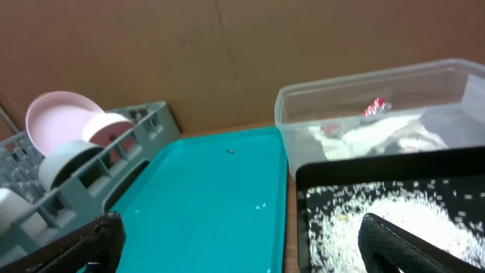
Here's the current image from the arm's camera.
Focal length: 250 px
I need to know whether the black tray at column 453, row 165 is less than 20 inches from the hand's fingertips.
Yes
